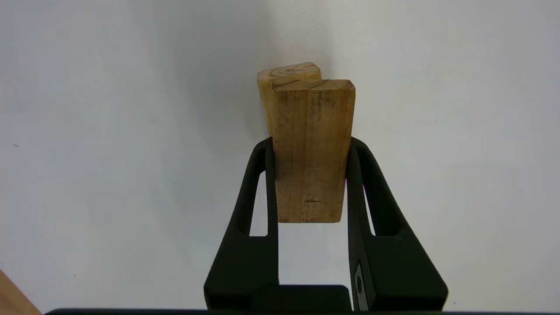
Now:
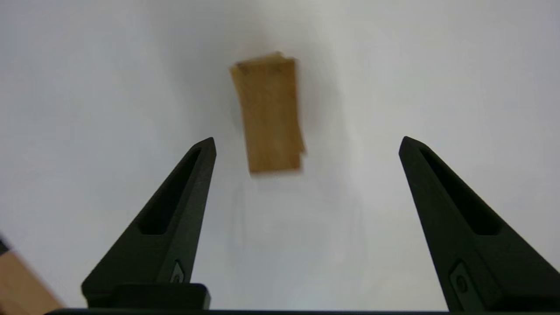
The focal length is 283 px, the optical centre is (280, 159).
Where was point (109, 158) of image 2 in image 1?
[102, 163]
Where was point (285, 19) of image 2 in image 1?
[317, 22]
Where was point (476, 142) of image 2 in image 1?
[503, 171]
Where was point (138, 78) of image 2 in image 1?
[142, 75]
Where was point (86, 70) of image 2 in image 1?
[81, 62]
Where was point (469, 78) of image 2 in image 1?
[507, 103]
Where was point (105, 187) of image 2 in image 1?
[96, 193]
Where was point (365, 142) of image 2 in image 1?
[387, 163]
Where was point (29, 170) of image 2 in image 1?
[8, 171]
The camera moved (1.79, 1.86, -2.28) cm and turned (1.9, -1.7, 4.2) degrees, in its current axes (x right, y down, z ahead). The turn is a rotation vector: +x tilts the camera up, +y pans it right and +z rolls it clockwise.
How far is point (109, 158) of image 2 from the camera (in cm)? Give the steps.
Match in image 1: (102, 163)
Lens distortion: small
Without the rotation = (102, 163) rotated by (-1.9, 1.7, -4.2) degrees = (114, 185)
Parallax in y = 185 - 158 = 27 px
Pixels from centre = 185 - 159 = 26 px
Depth = (focal length · move down - pixels from centre · move ahead) / parallax = (283 · 1.86 - 26 · (-2.28)) / 27 = (526.38 - (-59.28)) / 27 = 585.66 / 27 = 21.7 cm
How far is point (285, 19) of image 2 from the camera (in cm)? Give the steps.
Match in image 1: (317, 22)
Lens distortion: small
Without the rotation = (317, 22) rotated by (-1.9, 1.7, -4.2) degrees = (315, 30)
Parallax in x = 315 - 285 = 30 px
Pixels from centre = 315 - 280 = 35 px
Depth = (focal length · move right - pixels from centre · move ahead) / parallax = (283 · 1.79 - 35 · (-2.28)) / 30 = (506.57 - (-79.8)) / 30 = 586.37 / 30 = 19.5 cm
